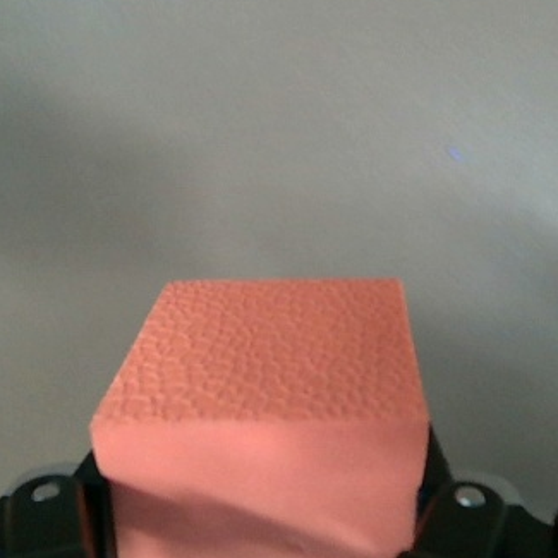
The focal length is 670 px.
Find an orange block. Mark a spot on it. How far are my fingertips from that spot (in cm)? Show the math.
Where the fingertips would meet: pixel (276, 452), depth ≈ 16.4 cm
Orange block: pixel (261, 421), depth ≈ 11.4 cm
Ahead = object depth - fingertip depth = 11.4 - 16.4 = -5.0 cm
Right of the fingertips ≈ 0.1 cm
Down from the fingertips ≈ -2.4 cm
Distance = √(ahead² + right² + down²) = √((-5.0)² + 0.1² + (-2.4)²) = 5.5 cm
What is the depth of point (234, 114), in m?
0.312
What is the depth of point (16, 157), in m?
0.305
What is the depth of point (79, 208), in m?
0.313
